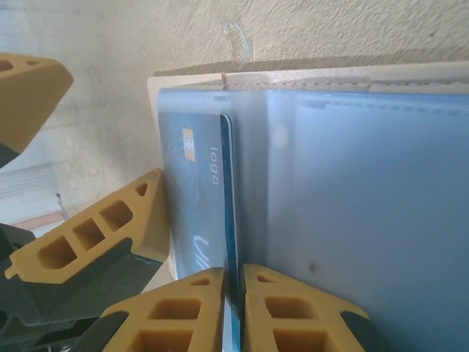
As viewed by the camera, the open tan-and-blue folding card holder @ (x=366, y=191) sits, relative to the gripper fingers, on the right.
Since the open tan-and-blue folding card holder @ (x=366, y=191) won't move, the thin blue plastic card @ (x=194, y=184) must go to the right in the image to meet it.
the depth move for the thin blue plastic card @ (x=194, y=184) to reach the open tan-and-blue folding card holder @ (x=366, y=191), relative to the camera, is closer
